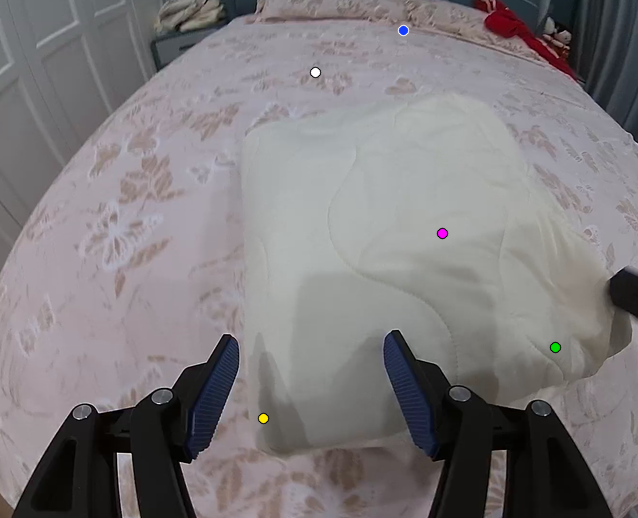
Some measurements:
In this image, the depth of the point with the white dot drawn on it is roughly 21.3 inches.
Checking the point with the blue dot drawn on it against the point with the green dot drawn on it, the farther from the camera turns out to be the point with the blue dot drawn on it.
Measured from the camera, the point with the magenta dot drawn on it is 5.8 inches away.
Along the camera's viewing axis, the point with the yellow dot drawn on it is 5.1 inches out.
